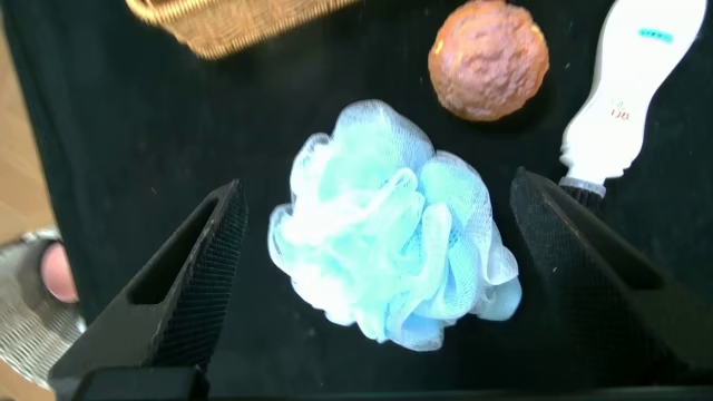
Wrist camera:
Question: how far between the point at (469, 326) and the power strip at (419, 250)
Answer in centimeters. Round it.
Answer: No power strip visible

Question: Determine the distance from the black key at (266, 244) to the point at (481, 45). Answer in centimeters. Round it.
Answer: No black key in view

Question: Which one's further back, the point at (206, 104) or the brown bread roll?
Answer: The point at (206, 104)

Question: What is the distance between the camera and the point at (324, 58)? Answer in centimeters. Round it.
Answer: 29 cm

Question: What's the camera's distance to the white brush? Answer in centimeters. Round it.
Answer: 22 cm

